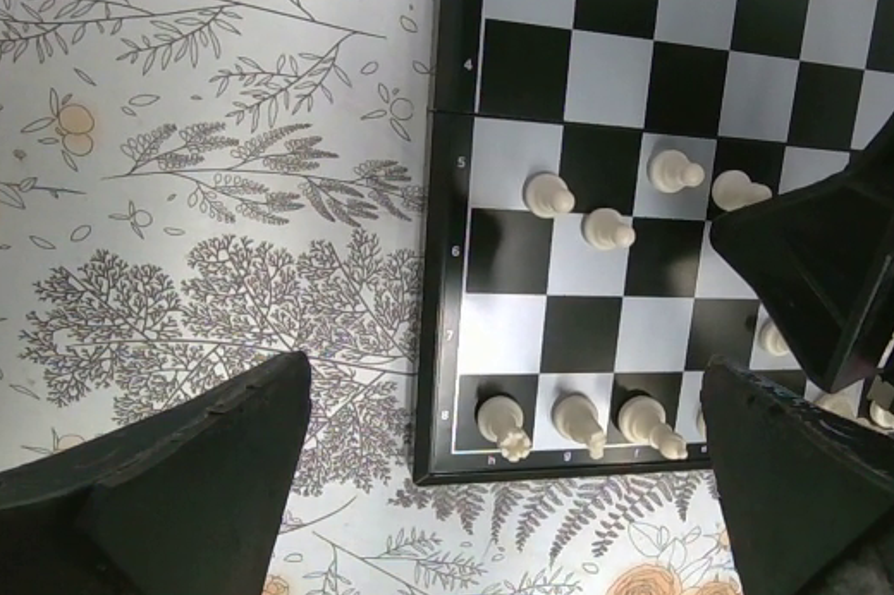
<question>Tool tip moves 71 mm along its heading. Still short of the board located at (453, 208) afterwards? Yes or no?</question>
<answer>yes</answer>
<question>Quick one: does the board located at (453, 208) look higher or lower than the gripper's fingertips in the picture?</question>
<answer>In the picture, the board located at (453, 208) appears higher than the gripper's fingertips.</answer>
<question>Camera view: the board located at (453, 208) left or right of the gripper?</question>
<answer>I'm going with left.</answer>
